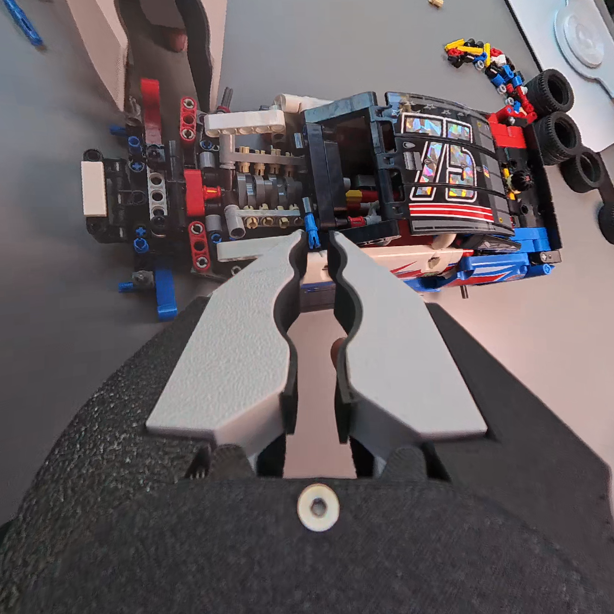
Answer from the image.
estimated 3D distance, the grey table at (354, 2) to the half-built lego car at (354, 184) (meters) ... 0.18
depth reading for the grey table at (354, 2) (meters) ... 0.24
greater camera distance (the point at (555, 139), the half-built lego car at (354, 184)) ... point at (555, 139)
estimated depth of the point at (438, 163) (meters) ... 0.16
